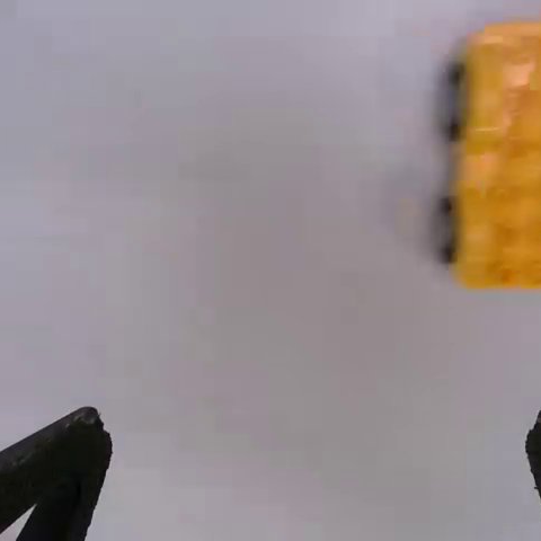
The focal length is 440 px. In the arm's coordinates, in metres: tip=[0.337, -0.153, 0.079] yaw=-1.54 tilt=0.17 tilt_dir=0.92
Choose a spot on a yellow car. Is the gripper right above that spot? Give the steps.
Yellow car: pixel (535, 159)
Going straight down, the gripper lands at: (348, 270)
Offset right in the picture ≈ 0.065 m
Offset up in the picture ≈ 0.050 m
Picture right, in the arm's axes = (cos(yaw), sin(yaw)) = (cos(-1.54), sin(-1.54)) = (0.031, -1.000)
Picture up, in the arm's axes = (-sin(yaw), cos(yaw)) = (1.000, 0.031)
Move = offset right × picture right + offset up × picture up = 0.065 × (0.031, -1.000) + 0.050 × (1.000, 0.031) = (0.052, -0.063) m
Target = tip + move = (0.337, -0.153) + (0.052, -0.063) = (0.389, -0.216) m
Distance to move = √(0.052² + (-0.063)²) = 0.082 m
Lined up (within 0.02 m)? 0.082 ≥ 0.02, so no
